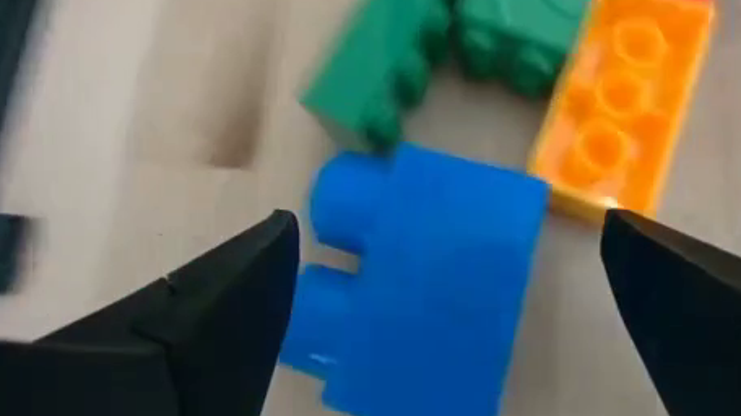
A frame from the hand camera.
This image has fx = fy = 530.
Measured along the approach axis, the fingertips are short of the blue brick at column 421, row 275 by 0.3 in.
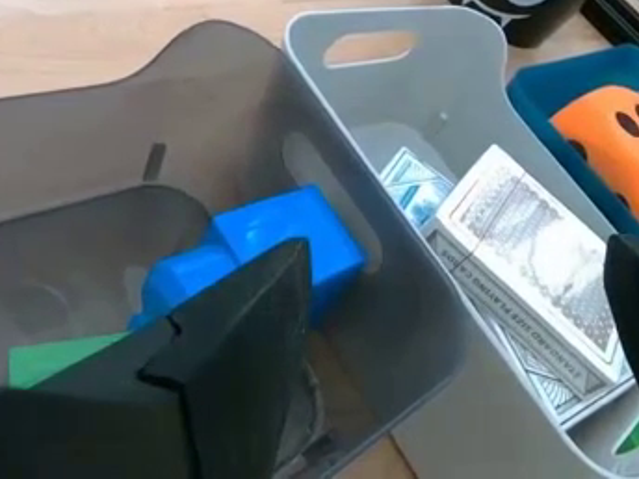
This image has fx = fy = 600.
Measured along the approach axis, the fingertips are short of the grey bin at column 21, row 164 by 3.4 in.
